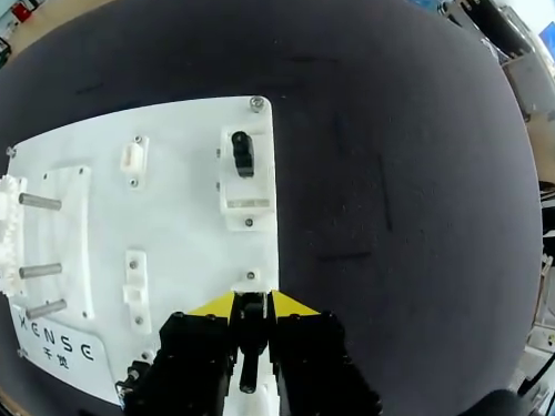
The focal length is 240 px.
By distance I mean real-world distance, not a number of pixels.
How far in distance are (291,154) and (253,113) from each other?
3.9cm

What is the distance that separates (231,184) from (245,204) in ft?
0.04

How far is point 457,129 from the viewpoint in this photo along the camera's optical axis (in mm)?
181

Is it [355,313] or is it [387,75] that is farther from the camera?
[387,75]

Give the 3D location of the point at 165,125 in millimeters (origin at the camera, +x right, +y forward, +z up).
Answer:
(-78, 145, 58)

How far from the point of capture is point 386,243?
0.16 meters

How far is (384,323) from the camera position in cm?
15.4

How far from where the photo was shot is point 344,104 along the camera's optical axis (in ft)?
0.55

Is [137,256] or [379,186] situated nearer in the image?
[137,256]

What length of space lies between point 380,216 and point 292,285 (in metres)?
0.08

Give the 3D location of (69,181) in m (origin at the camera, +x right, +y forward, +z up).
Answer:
(-0.160, 0.127, 0.021)

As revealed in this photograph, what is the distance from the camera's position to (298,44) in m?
0.17

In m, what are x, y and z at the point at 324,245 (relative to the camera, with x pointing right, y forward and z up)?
(0.032, 0.156, -0.025)

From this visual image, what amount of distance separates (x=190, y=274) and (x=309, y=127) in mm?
130

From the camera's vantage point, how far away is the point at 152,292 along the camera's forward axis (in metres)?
0.13

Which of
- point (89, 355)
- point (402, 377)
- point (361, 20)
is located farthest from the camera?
point (361, 20)

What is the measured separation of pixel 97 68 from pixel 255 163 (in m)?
0.21

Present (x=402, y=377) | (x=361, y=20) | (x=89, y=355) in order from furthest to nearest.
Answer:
(x=361, y=20), (x=402, y=377), (x=89, y=355)

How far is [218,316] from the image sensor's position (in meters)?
0.08

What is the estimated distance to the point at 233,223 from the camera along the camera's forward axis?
14.0 centimetres

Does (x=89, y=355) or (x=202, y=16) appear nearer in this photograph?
(x=89, y=355)

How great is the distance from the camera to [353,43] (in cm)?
17.8

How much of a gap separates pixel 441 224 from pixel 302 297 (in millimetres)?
134
